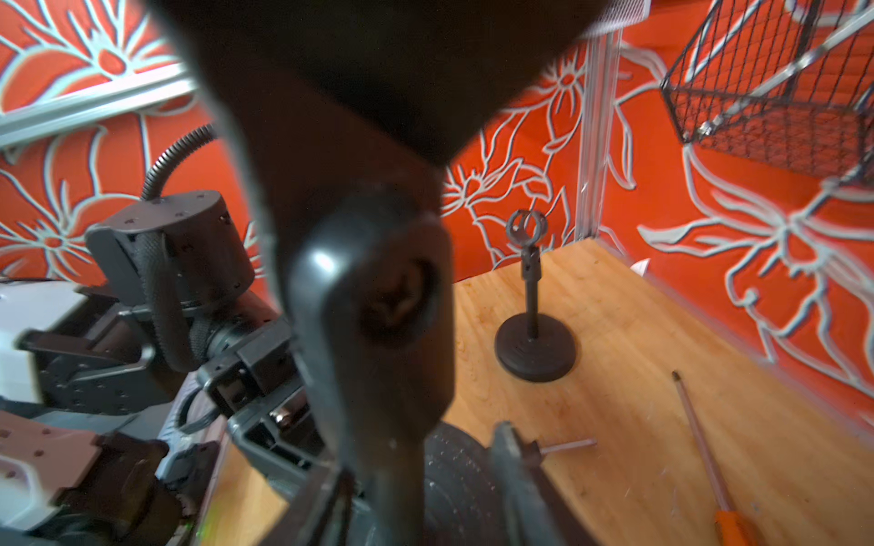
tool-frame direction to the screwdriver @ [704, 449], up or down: Down.
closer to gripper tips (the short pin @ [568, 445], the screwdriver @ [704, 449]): The short pin.
